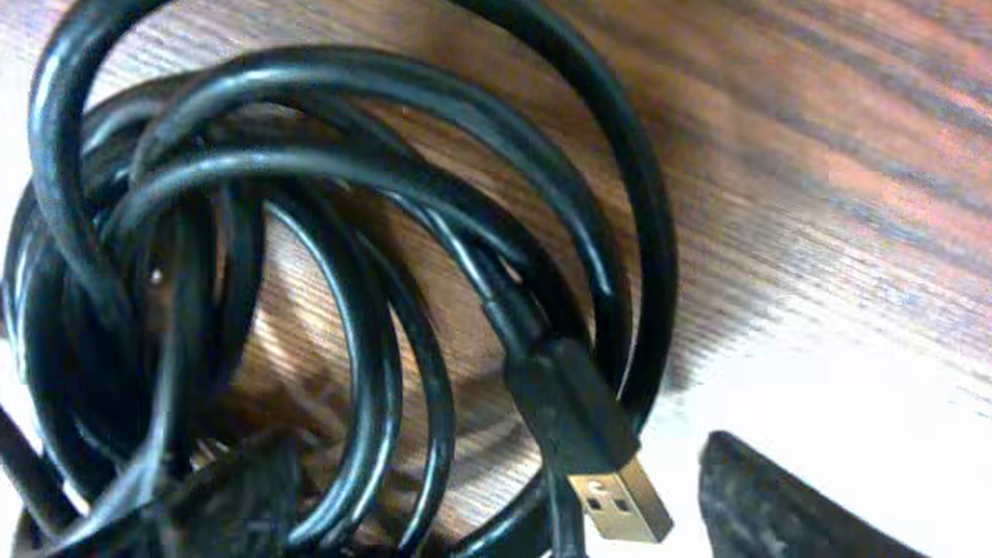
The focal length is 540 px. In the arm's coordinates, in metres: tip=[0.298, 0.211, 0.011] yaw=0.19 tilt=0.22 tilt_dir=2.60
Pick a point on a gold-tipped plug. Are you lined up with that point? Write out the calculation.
Gold-tipped plug: pixel (618, 500)
Where the gripper would land: (521, 392)
Gap right in the picture ≈ 0.018 m
Gap up in the picture ≈ 0.001 m
Picture right, in the arm's axes = (cos(yaw), sin(yaw)) = (cos(0.19), sin(0.19)) = (0.982, 0.189)
Picture up, in the arm's axes = (-sin(yaw), cos(yaw)) = (-0.189, 0.982)
Move = gap right × picture right + gap up × picture up = 0.018 × (0.982, 0.189) + 0.001 × (-0.189, 0.982) = (0.017, 0.004) m
New position = tip + move = (0.298, 0.211) + (0.017, 0.004) = (0.315, 0.215) m
Distance to move = √(0.017² + 0.004²) = 0.017 m
Lined up (within 0.02 m)? 0.017 < 0.02, so yes
